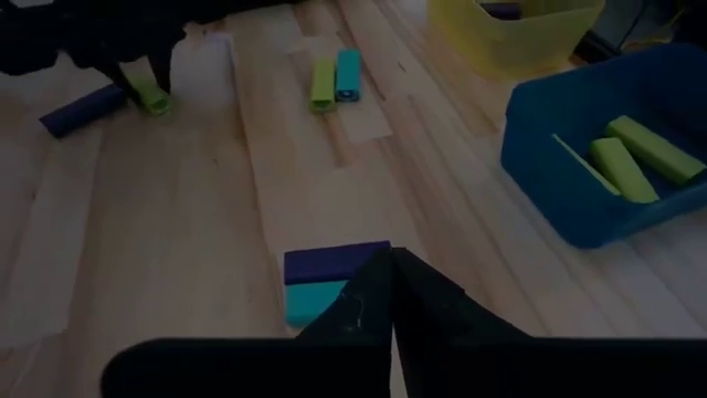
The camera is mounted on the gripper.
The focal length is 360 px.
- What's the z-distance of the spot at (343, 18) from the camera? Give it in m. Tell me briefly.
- Approximately 0.486 meters.
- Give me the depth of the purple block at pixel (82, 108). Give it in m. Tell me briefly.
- 0.360 meters, roughly.
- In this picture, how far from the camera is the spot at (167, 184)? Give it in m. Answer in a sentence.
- The spot at (167, 184) sits about 0.315 meters away.
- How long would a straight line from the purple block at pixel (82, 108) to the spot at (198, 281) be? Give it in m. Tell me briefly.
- Best guess: 0.245 meters.
